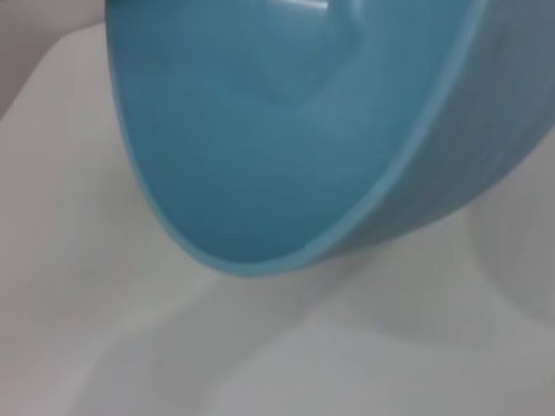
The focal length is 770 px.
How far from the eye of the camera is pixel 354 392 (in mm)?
347

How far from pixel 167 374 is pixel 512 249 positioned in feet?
0.646

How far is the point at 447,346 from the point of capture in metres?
0.331

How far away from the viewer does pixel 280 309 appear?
39.7 centimetres

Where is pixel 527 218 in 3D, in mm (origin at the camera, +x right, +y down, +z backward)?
(113, 5, -345)

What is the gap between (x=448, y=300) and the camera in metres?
0.344

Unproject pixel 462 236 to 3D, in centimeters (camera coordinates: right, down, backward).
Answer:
(8.7, 1.3, -36.0)

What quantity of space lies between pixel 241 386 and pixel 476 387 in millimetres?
125

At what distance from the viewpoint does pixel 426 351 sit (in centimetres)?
33.6

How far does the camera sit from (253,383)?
15.09 inches

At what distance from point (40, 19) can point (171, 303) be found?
1.244 feet

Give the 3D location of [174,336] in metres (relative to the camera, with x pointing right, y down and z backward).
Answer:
(-0.058, 0.072, -0.433)

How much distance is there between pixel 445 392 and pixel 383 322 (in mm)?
50

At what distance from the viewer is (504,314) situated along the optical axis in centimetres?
32.4

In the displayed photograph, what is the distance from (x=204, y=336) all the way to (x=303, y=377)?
73 mm

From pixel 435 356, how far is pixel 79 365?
23.8cm

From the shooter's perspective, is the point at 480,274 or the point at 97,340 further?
the point at 97,340

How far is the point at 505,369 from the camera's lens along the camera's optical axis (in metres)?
0.309

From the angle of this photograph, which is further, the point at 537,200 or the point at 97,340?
the point at 97,340

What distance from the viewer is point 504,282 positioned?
33.3cm
